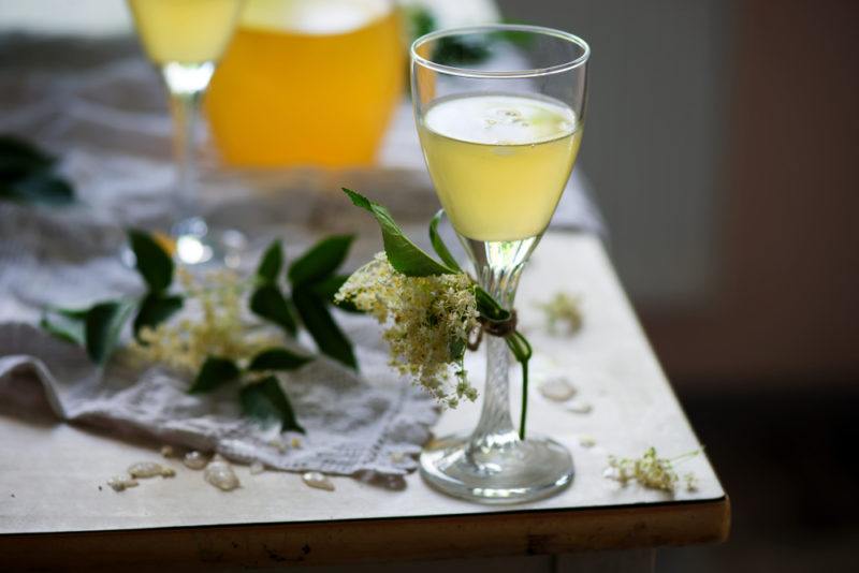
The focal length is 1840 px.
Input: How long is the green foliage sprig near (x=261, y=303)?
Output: 0.136m
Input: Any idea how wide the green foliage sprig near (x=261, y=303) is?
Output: 0.076m
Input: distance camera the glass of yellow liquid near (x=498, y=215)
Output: 0.657m
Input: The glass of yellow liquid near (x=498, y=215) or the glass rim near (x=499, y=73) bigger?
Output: the glass of yellow liquid
